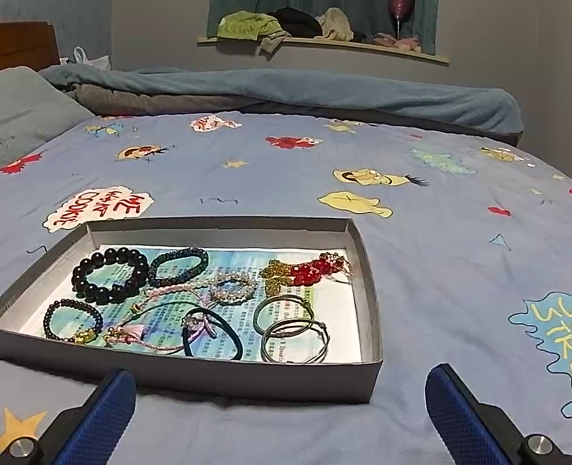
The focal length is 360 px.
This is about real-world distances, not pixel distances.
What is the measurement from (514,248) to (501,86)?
7.475 ft

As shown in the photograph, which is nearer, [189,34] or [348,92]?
[348,92]

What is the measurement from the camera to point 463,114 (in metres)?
1.081

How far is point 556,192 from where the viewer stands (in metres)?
0.613

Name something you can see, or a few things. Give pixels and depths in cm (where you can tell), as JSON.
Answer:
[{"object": "shallow grey tray", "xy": [187, 374], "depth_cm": 18.7}, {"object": "black band", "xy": [213, 339]}, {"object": "large black bead bracelet", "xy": [111, 274]}]

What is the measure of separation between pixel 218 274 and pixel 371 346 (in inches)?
6.31

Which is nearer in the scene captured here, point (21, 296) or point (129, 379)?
point (129, 379)

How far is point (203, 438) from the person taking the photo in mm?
166

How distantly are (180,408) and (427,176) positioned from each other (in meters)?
0.574

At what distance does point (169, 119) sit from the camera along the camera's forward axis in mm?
1052

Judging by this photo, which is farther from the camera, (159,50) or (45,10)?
(159,50)

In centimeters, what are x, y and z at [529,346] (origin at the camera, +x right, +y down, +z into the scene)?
(19.6, 8.5, 23.1)

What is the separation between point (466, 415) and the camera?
0.077m

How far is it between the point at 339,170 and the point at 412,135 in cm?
48.1

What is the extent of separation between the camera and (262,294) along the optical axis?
297mm

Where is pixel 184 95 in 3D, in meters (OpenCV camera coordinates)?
(-0.346, -0.484, 1.164)

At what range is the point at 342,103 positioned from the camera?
1150 mm

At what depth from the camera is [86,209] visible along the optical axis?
46.0 centimetres
